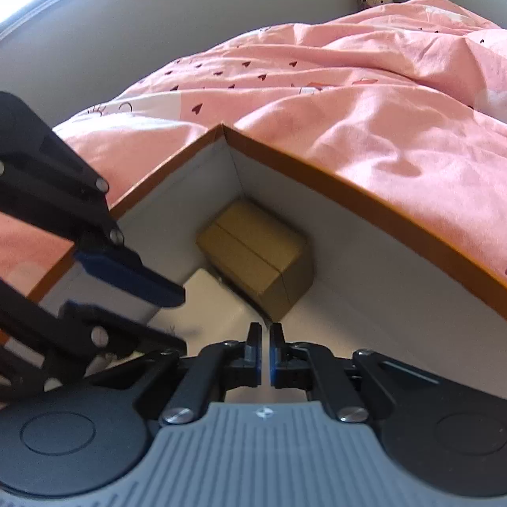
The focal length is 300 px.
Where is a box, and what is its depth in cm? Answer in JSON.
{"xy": [263, 257], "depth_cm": 17.3}
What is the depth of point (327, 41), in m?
0.396
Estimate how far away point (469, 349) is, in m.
0.118
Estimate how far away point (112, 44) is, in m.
0.829
